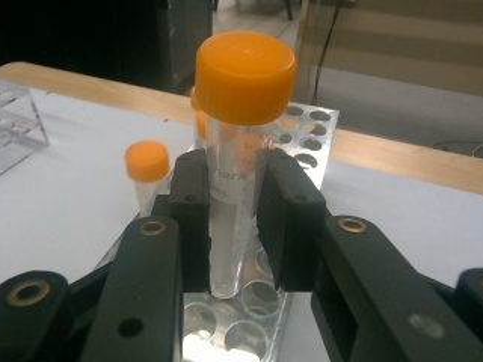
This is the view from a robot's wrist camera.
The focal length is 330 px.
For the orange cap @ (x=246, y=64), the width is 1.8cm.
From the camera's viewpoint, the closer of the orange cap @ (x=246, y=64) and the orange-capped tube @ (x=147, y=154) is the orange cap.
